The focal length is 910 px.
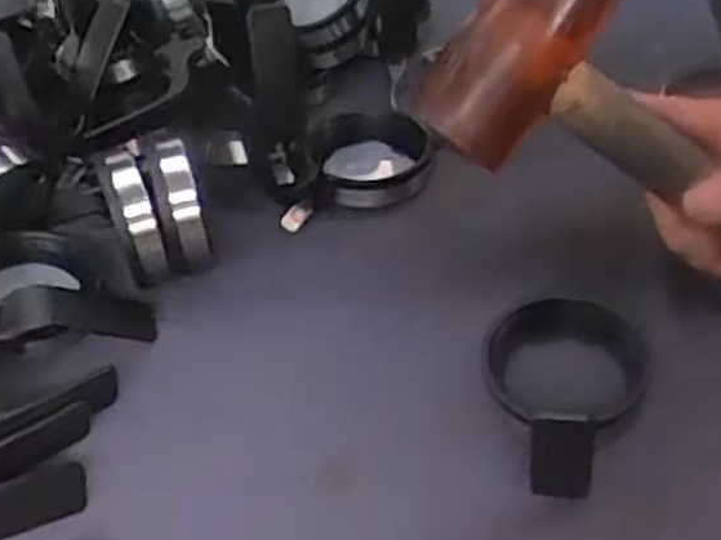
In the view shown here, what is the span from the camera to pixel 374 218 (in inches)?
19.43

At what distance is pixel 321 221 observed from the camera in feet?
1.638

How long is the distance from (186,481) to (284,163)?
0.594 ft

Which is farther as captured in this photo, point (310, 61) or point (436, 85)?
point (310, 61)

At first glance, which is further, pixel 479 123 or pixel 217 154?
pixel 217 154

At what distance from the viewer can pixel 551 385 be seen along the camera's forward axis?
1.308 feet

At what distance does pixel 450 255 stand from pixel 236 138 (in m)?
0.132

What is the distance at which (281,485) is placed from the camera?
0.392 m

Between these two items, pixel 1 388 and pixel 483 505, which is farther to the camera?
pixel 1 388

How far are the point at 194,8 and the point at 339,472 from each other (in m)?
0.264

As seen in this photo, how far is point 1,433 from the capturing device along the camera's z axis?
1.269 ft

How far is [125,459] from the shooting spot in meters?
0.405

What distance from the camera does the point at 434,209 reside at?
48.7 centimetres

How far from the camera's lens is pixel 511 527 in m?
0.365

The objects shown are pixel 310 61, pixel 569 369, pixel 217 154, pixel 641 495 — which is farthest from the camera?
pixel 310 61

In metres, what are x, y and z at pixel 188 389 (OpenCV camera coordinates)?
(-0.080, 0.056, 0.430)

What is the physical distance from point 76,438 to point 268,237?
147mm

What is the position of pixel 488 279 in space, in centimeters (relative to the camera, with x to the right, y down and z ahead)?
(6.5, 0.5, 45.6)

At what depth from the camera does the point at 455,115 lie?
1.305 feet

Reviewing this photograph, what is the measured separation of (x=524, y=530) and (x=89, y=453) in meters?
0.193

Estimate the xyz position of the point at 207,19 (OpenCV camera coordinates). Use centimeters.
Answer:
(-8.3, -13.6, 49.7)

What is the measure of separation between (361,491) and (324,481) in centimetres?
1.7

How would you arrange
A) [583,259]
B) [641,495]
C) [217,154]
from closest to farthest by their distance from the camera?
[641,495] < [583,259] < [217,154]
